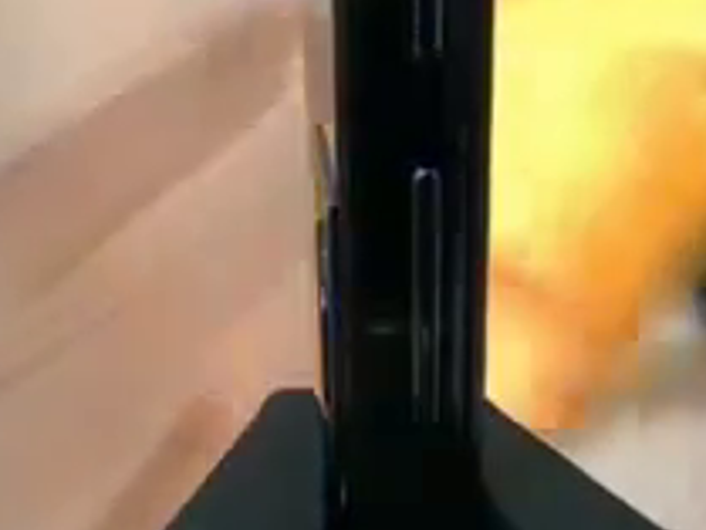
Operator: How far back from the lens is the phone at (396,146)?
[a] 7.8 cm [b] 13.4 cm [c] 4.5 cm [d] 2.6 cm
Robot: [a] 7.8 cm
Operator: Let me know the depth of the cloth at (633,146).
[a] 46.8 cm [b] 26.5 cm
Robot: [b] 26.5 cm
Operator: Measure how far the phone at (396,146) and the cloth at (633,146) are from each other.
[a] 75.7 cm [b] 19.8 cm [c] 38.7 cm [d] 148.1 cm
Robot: [b] 19.8 cm
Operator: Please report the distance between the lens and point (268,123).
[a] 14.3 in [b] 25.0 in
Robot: [a] 14.3 in
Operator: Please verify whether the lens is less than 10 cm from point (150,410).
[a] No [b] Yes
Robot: [a] No
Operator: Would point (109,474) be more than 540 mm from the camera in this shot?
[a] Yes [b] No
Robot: [b] No
